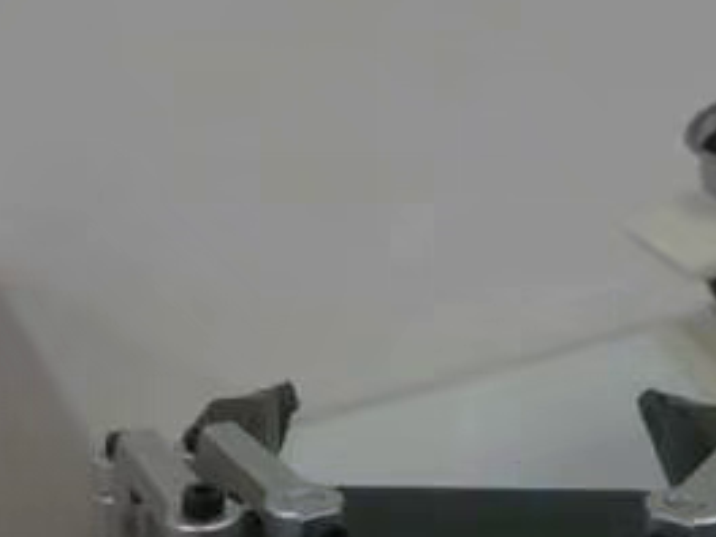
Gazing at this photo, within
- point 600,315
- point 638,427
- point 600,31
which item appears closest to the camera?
point 638,427

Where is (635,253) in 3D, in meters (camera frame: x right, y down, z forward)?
(0.228, -0.012, 0.715)

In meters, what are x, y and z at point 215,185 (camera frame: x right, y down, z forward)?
(-0.110, -0.066, 0.710)

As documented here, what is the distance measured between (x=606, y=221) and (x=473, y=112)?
0.14 meters

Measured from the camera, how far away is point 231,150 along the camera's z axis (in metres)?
0.70

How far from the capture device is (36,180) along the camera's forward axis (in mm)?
713

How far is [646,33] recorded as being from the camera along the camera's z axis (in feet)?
2.18

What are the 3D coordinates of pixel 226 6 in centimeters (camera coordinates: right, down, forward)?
(-9.8, -19.8, 67.0)

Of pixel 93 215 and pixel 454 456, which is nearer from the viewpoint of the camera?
pixel 454 456

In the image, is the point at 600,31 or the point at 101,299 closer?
the point at 600,31

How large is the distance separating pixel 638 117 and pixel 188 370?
41.7cm

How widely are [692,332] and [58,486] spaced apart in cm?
57.3

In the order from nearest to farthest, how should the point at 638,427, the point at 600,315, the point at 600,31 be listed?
the point at 638,427 < the point at 600,31 < the point at 600,315

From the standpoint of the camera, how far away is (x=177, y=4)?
26.39 inches

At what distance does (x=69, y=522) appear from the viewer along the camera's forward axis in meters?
0.80

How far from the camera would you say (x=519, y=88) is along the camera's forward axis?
68.0 centimetres

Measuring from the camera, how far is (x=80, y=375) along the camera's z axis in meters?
0.76

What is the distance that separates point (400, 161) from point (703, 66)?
0.823ft

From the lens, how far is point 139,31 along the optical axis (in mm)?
677

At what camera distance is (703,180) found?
1.297ft

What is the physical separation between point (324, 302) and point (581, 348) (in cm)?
21.4

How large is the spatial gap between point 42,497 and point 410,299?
1.160 ft

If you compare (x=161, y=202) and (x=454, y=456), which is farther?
(x=161, y=202)
